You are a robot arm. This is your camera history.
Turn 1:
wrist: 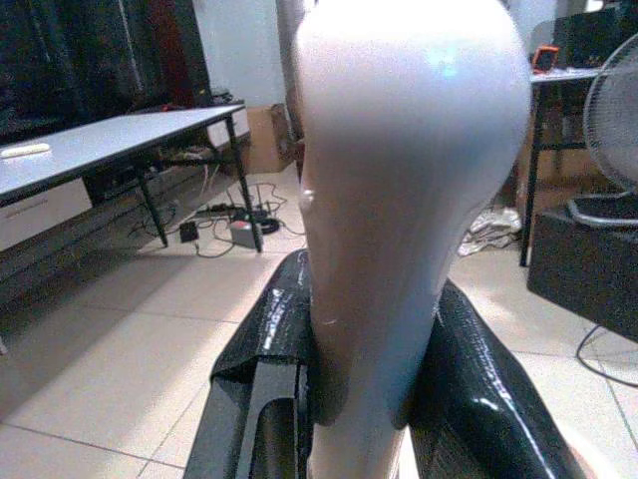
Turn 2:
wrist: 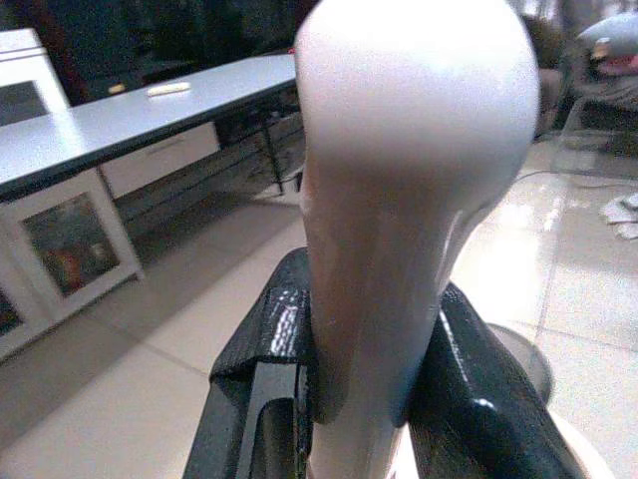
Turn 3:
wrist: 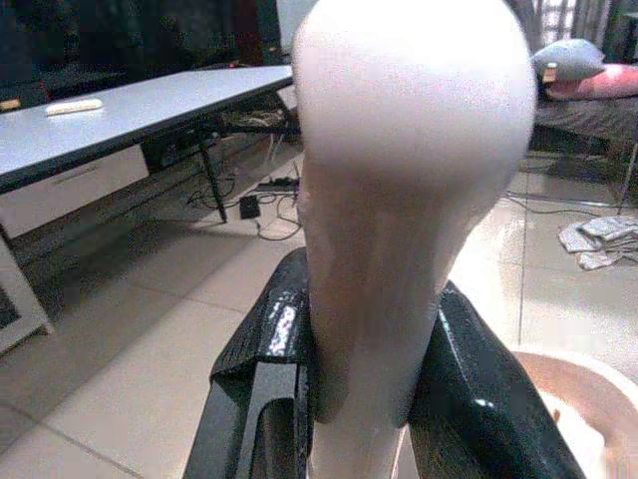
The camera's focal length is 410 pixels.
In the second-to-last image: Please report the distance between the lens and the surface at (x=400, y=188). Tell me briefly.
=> Roughly 2.4 inches.
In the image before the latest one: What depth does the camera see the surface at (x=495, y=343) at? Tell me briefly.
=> About 2.7 inches from the camera.
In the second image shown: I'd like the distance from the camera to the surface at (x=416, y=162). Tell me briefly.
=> Close to 2.3 inches.
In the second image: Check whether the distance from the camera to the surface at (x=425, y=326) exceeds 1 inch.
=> yes
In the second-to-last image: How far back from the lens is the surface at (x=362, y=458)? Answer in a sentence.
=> It's roughly 3.2 inches from the lens.
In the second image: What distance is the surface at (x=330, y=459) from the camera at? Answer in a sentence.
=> It's roughly 3.3 inches from the lens.
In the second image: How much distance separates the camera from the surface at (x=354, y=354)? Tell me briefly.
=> 2.4 inches from the camera.
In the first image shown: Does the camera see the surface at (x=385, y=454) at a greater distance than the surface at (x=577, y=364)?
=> no
